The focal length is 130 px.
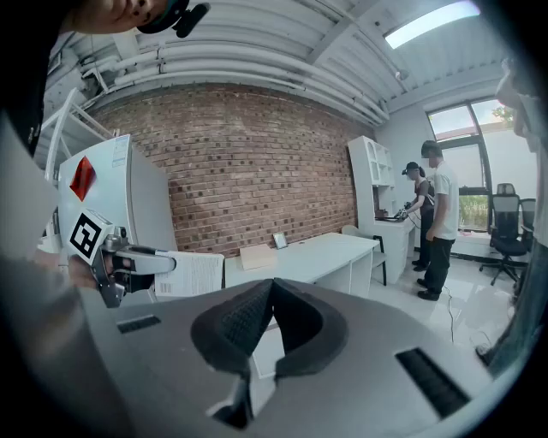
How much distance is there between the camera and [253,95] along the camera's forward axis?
3.592 ft

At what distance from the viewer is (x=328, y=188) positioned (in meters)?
1.47

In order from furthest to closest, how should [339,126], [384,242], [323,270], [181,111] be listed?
[339,126] → [384,242] → [181,111] → [323,270]

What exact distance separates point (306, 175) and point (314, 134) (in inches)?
22.60

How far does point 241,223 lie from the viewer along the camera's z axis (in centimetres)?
110.6

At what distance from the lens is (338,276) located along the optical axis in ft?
3.17

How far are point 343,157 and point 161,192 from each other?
80.07 inches

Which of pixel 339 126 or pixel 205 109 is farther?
pixel 339 126

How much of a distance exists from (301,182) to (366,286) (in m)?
1.25

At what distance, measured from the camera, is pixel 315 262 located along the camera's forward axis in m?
0.81

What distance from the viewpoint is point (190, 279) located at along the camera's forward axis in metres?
0.19

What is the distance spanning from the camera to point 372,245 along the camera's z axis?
88.2 centimetres

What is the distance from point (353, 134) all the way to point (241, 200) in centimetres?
203.6

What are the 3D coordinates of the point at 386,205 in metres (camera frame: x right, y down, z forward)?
(1.871, -0.132, 1.720)

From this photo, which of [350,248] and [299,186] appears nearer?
[350,248]

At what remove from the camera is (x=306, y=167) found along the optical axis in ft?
4.43

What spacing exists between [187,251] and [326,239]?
1295 millimetres

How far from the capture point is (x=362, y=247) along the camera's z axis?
877 millimetres

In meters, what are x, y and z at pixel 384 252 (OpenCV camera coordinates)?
(1.370, 0.478, 1.252)

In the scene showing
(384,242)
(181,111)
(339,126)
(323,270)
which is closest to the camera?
(323,270)

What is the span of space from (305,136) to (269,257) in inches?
53.08

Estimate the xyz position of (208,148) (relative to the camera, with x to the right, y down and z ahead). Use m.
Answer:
(-0.551, -0.562, 0.976)

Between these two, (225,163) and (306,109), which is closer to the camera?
(225,163)
